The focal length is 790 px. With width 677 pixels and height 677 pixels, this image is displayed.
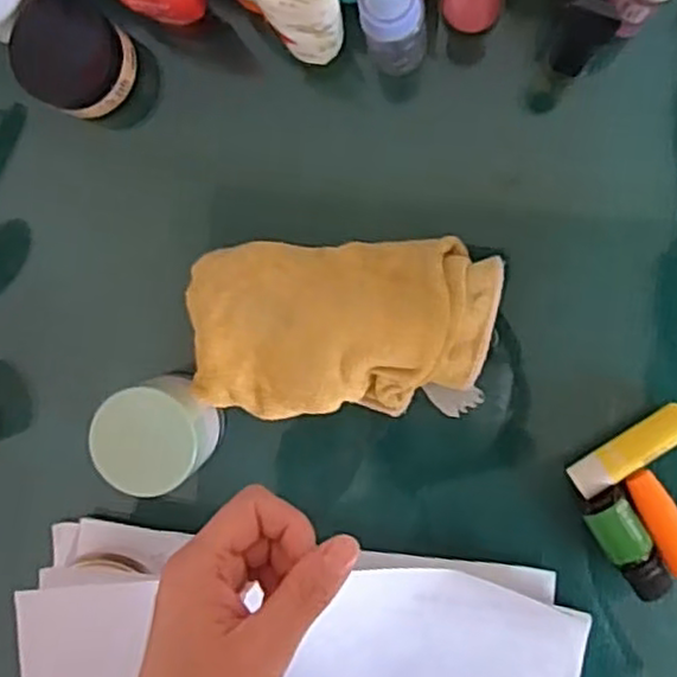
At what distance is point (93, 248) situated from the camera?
1.182 metres

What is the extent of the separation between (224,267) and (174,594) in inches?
7.06

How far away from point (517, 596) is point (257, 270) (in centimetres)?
22.9

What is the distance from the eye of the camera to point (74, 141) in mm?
1090

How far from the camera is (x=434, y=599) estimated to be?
0.442 meters

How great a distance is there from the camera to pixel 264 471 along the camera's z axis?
0.589 meters

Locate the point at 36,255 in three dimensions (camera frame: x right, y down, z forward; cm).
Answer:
(-44.0, -12.1, 114.3)

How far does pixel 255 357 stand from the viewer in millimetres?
425

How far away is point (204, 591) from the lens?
30.0 cm

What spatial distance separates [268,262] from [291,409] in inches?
3.12

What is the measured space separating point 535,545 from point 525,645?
261mm

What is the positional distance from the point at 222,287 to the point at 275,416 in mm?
75

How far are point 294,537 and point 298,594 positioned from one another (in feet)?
0.077

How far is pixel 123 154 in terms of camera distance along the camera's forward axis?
1.133 meters

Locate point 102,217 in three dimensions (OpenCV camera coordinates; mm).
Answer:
(-351, -180, 1165)

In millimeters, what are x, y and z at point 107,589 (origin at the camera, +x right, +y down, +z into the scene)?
(-124, 134, 424)

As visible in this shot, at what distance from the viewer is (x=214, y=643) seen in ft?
0.958

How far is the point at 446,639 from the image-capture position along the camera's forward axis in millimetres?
449
